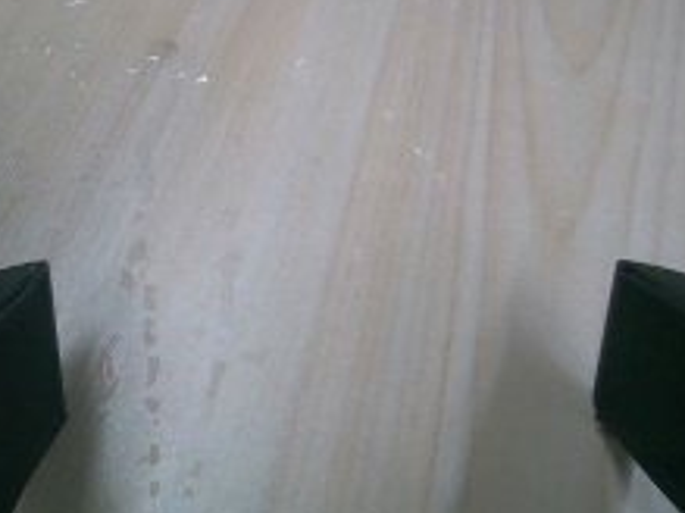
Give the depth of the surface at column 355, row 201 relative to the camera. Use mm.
121 mm.
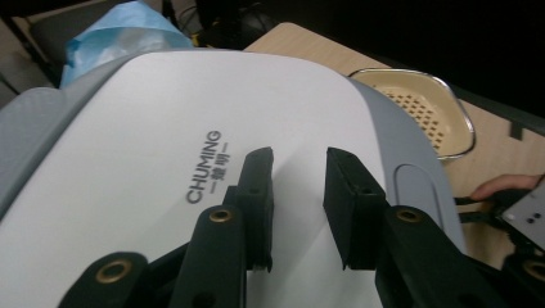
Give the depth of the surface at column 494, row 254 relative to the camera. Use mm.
364 mm.
